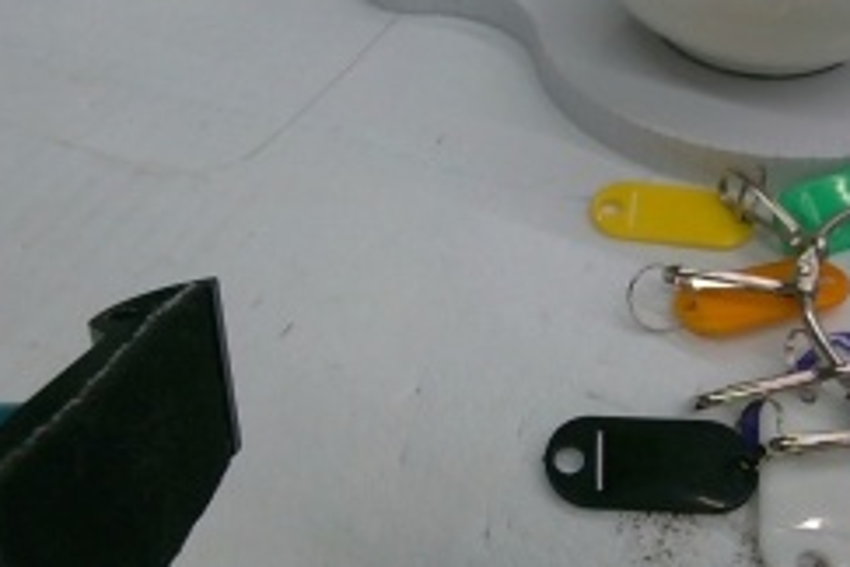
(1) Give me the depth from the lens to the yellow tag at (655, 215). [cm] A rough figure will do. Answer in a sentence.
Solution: The depth of the yellow tag at (655, 215) is 23 centimeters.
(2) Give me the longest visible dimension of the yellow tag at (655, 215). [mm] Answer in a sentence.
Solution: Measured end to end, the yellow tag at (655, 215) is approximately 44 millimeters.
